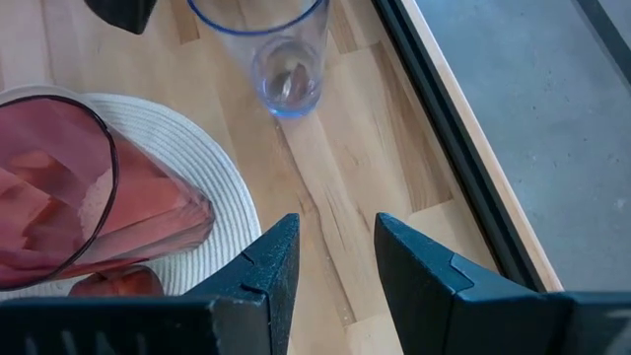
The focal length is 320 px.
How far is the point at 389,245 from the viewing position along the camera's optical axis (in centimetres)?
9.2

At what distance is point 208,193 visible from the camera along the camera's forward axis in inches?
11.88

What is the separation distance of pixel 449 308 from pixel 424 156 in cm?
25.3

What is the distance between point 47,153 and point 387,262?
7.95 inches

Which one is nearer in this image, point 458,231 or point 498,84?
point 458,231

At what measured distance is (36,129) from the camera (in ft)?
0.554

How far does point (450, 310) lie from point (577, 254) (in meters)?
1.343

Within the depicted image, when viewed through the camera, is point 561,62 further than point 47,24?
Yes

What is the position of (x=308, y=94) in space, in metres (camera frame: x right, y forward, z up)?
(-0.012, 0.284, 0.076)

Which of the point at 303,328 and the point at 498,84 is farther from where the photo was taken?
the point at 498,84

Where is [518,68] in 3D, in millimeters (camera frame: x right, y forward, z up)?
(771, 1227, 430)

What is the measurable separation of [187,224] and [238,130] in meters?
0.120

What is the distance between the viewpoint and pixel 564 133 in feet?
3.815

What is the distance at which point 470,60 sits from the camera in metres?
1.245

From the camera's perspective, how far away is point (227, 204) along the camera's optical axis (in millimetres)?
298

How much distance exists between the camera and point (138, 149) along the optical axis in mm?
177

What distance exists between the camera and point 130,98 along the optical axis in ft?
1.084

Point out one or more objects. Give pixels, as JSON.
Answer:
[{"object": "glass", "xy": [271, 53]}]
